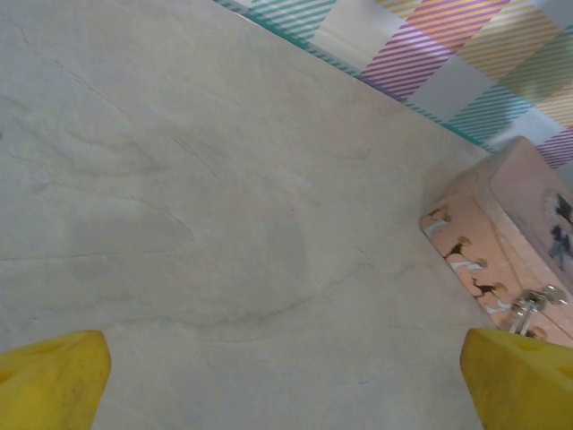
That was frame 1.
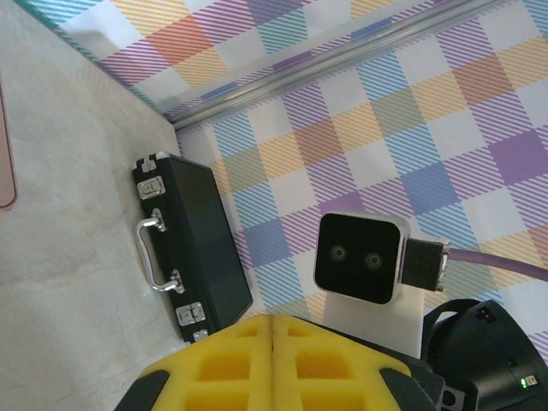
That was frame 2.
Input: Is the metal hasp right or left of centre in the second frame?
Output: left
